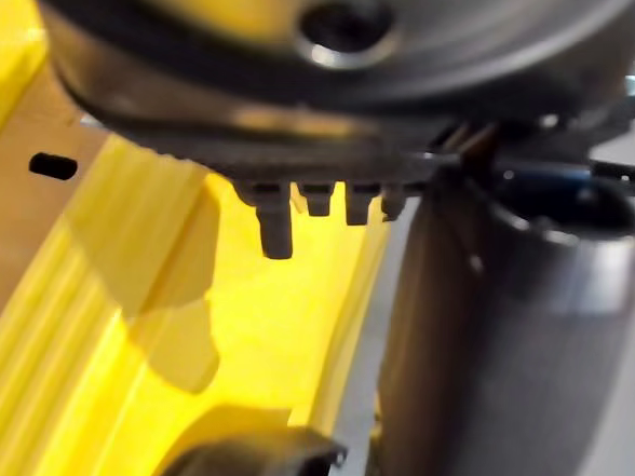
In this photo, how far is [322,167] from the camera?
7.2 centimetres

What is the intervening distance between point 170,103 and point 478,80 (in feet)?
0.164

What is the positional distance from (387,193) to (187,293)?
8.5 centimetres

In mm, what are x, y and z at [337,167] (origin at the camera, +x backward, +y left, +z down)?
(-71, -5, -15)

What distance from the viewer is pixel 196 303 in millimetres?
134

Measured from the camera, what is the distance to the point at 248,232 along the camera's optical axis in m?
0.160

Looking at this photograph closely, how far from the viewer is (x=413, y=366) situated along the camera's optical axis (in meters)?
0.060

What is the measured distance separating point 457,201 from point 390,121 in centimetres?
1.8

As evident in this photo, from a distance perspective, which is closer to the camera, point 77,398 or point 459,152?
point 459,152

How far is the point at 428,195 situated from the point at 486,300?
0.98 inches

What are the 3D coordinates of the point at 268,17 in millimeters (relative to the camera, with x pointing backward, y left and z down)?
(-47, 7, -31)

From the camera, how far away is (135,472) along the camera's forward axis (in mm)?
107

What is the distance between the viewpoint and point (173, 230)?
0.120m

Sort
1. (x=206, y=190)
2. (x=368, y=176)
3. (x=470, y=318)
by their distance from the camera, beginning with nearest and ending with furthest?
(x=470, y=318)
(x=368, y=176)
(x=206, y=190)

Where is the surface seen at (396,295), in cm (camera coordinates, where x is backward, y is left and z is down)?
(-7.1, -1.8, 1.3)

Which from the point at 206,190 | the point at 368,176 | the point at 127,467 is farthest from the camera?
the point at 206,190

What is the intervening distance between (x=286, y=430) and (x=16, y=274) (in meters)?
0.110

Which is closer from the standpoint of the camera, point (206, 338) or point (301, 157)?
point (301, 157)

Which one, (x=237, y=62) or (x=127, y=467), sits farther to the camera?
(x=127, y=467)

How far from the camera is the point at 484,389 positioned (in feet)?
0.160

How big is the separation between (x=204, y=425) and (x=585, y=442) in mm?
103

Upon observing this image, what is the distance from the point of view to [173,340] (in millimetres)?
125

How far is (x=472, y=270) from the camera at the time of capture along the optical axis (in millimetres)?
50
